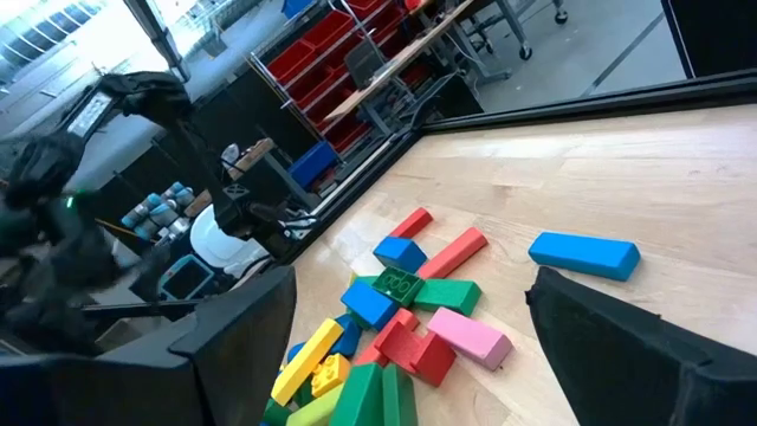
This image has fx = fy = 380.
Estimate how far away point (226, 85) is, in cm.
427.0
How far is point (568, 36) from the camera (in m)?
3.358
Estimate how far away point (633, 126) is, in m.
0.368
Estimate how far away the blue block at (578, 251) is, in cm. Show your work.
Real size ≈ 7.3 cm
Edges: (534, 243), (636, 263)
Apparent size = √((636 − 534)² + (263 − 243)²) = 104 px
Distance = focal length × real size / apparent size = 380 × 7.3 / 104 = 26.7 cm
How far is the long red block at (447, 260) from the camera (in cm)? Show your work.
Real size ≈ 7.3 cm
Edges: (424, 279), (481, 233)
Apparent size = √((481 − 424)² + (279 − 233)²) = 73 px
Distance = focal length × real size / apparent size = 380 × 7.3 / 73 = 38.0 cm
